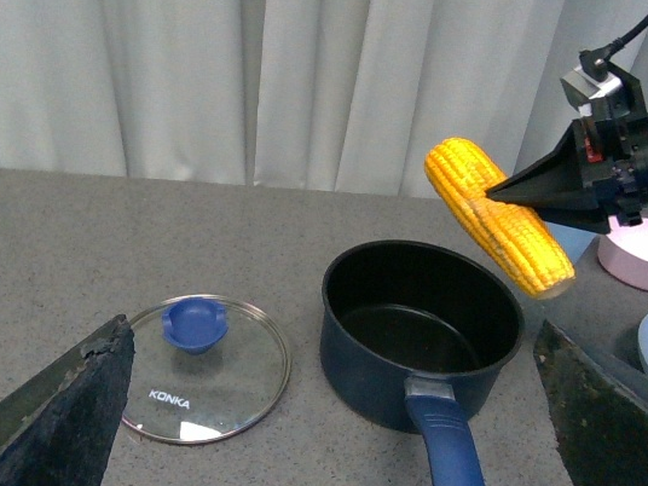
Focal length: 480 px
forward gripper travel left to the corn (cm):
22.1
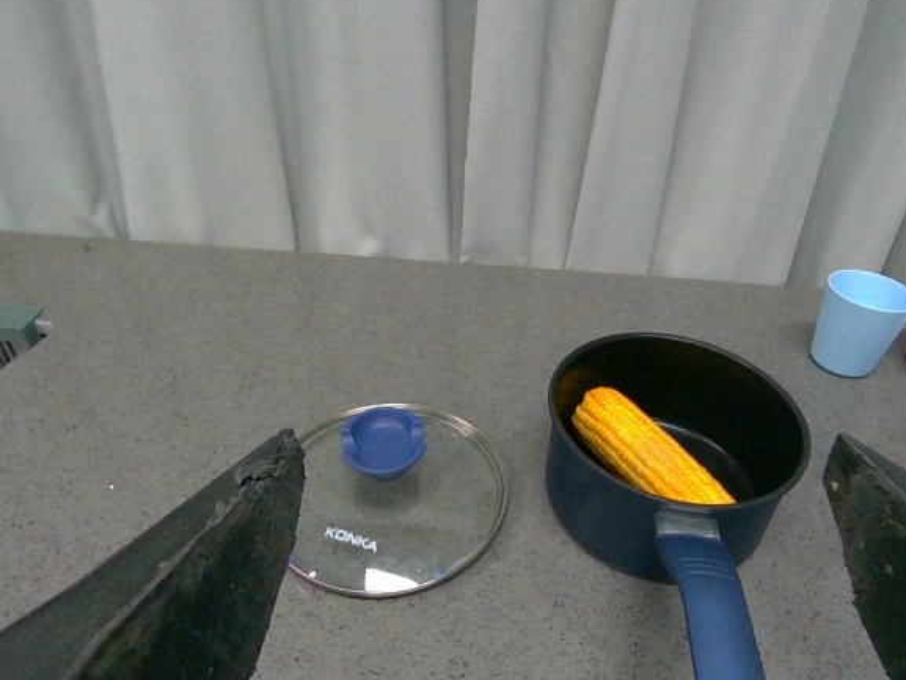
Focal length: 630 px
forward gripper travel left to the lid knob (cm):
25.4
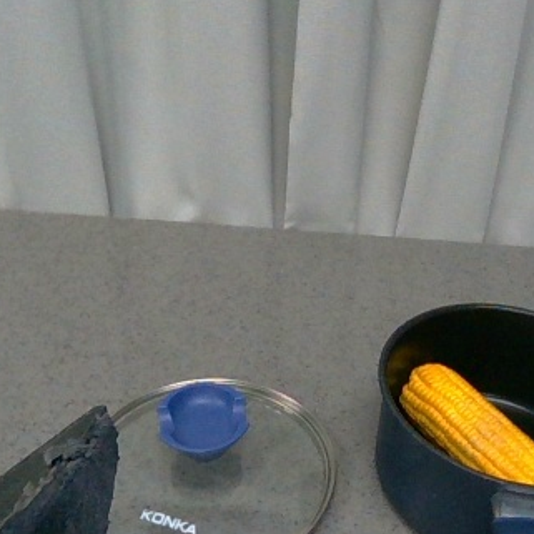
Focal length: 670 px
forward gripper travel left to the lid knob (cm):
24.7
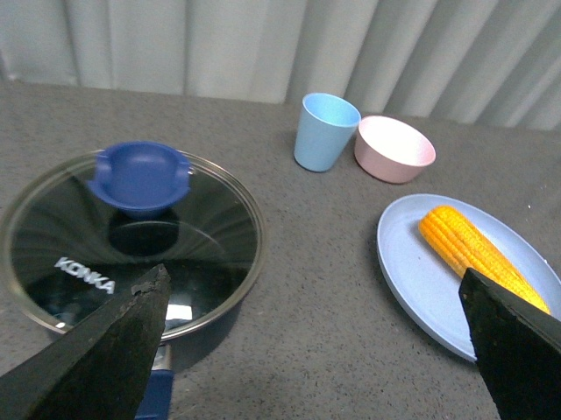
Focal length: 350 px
forward gripper travel left to the plate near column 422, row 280 (cm):
21.3
